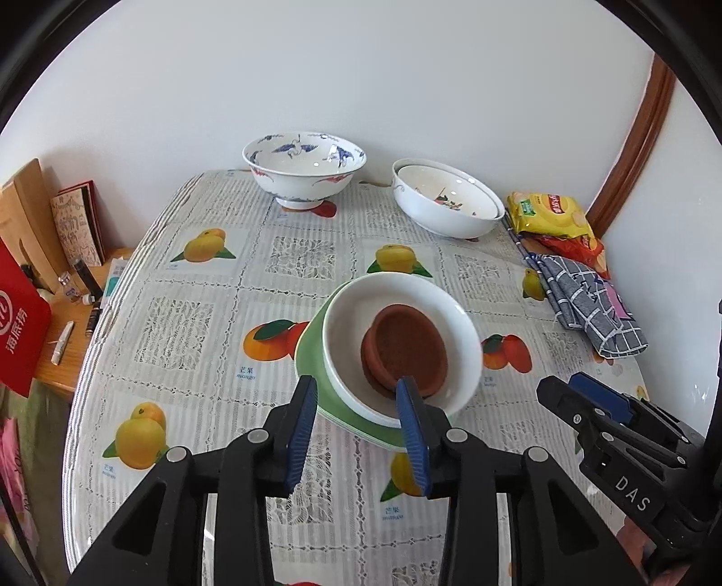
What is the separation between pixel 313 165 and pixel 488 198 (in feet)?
1.022

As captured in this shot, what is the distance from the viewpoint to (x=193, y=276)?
0.280 m

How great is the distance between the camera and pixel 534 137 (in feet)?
1.343

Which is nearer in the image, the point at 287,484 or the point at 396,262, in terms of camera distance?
the point at 287,484

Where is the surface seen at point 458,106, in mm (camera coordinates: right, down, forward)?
(186, -380, 377)

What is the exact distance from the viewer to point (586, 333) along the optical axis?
12.64 inches

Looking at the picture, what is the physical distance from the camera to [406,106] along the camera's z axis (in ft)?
1.255

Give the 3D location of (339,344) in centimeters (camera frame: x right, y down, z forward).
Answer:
(-1.2, 2.1, 18.9)

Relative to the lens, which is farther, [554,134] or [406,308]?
[554,134]

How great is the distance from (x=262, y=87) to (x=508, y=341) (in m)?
0.543

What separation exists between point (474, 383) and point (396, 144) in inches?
17.59

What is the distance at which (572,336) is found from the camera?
1.110 feet

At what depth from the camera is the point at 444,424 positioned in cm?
8.2

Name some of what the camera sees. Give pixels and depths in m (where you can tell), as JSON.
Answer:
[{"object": "blue-patterned bowl", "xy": [304, 169]}, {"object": "white bowl", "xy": [343, 324], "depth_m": 0.198}, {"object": "red bag", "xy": [18, 329]}, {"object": "folded checked cloth", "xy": [586, 306], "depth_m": 0.309}]

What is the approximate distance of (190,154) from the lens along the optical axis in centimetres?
39.8

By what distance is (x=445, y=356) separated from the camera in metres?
0.207

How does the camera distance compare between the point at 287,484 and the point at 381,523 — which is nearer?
the point at 287,484

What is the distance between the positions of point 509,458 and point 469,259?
0.357m
